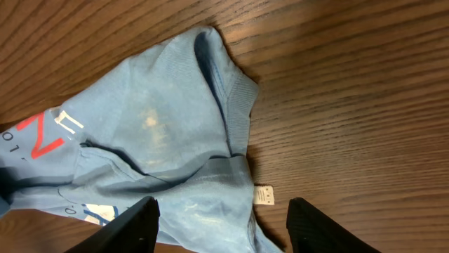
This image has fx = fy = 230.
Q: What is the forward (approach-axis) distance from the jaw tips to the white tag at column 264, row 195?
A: The white tag at column 264, row 195 is 10.0 cm ahead.
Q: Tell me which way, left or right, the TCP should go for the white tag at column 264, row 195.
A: I'm going with right.
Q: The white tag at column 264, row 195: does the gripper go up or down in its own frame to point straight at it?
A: It's down in the gripper's frame.
